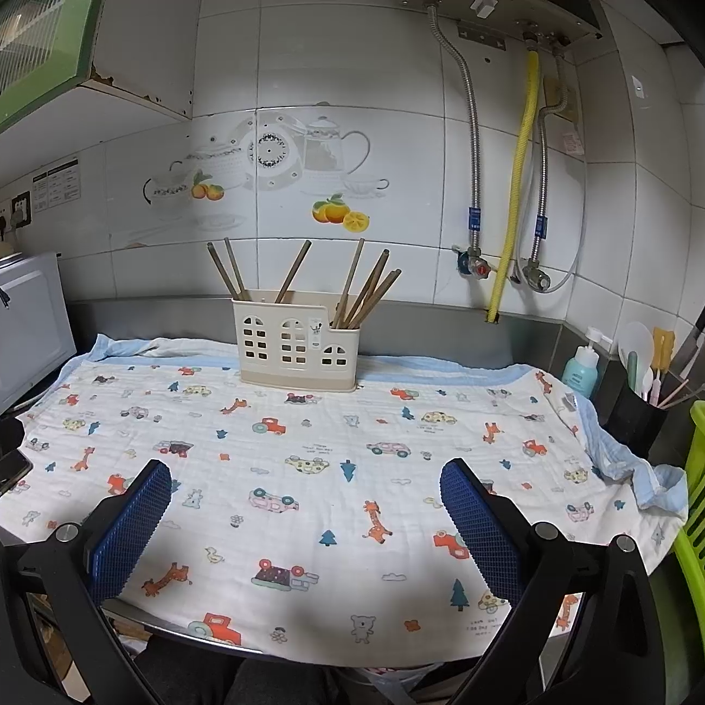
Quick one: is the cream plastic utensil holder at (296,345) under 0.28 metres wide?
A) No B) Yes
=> B
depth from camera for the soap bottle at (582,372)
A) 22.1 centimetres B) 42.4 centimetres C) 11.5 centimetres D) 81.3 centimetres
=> B
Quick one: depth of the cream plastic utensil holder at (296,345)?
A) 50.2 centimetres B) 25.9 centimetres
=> A
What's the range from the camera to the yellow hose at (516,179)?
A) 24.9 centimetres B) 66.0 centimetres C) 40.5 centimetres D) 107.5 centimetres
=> C
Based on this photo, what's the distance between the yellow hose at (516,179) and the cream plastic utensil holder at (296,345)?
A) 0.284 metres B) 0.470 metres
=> B
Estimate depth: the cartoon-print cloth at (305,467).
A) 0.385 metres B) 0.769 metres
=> A
